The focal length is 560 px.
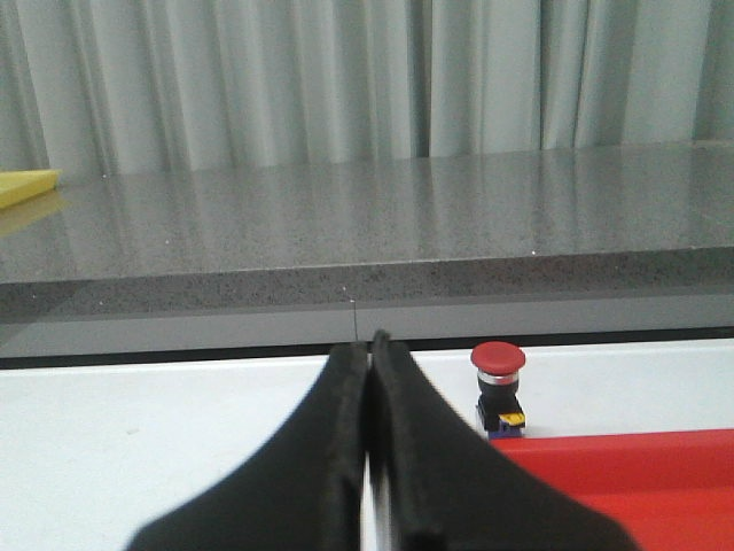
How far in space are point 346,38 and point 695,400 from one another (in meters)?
0.84

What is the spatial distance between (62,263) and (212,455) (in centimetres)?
30.6

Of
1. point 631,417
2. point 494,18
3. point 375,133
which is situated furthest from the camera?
point 375,133

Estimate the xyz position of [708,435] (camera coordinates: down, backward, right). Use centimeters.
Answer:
(12.2, -37.2, 22.3)

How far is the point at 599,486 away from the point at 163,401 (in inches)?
14.35

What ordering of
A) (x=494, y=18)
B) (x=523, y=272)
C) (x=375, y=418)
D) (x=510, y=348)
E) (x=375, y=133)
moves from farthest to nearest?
(x=375, y=133)
(x=494, y=18)
(x=523, y=272)
(x=510, y=348)
(x=375, y=418)

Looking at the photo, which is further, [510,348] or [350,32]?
[350,32]

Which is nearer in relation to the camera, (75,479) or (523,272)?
(75,479)

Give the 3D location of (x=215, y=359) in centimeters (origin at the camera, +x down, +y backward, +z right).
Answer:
(11.3, -58.1, -15.7)

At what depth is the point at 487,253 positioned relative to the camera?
54.2 cm

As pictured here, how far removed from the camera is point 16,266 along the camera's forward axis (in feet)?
2.00

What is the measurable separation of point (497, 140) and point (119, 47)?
2.421 feet

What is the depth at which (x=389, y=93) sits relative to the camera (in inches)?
43.31

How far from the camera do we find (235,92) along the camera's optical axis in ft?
3.60

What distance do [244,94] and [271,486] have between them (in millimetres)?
1094

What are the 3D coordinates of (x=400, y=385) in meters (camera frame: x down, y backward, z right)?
(0.024, -0.100, 0.006)

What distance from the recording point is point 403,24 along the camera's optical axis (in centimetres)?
104.5

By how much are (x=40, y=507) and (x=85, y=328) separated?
0.22 meters

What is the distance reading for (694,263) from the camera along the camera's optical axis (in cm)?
52.3

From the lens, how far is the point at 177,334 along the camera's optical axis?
57.6cm

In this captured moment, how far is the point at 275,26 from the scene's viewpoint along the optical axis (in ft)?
3.43

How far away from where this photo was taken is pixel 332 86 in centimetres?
106.6

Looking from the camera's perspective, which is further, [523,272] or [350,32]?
[350,32]
